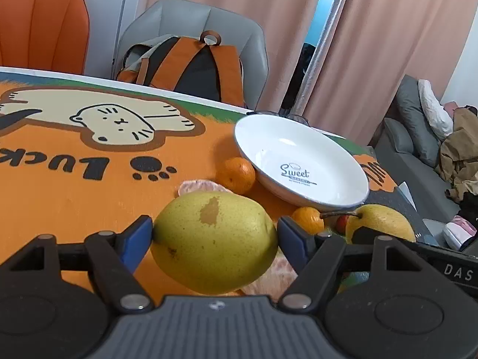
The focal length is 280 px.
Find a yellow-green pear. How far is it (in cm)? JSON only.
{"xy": [215, 241], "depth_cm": 11.9}
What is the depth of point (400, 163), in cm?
161.8
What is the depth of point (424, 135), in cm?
161.2
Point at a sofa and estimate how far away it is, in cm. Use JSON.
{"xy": [417, 174], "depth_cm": 146.0}
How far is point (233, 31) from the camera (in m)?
0.82
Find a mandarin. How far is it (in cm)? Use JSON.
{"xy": [235, 175], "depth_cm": 29.1}
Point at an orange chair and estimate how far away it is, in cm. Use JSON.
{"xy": [29, 25], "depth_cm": 75.1}
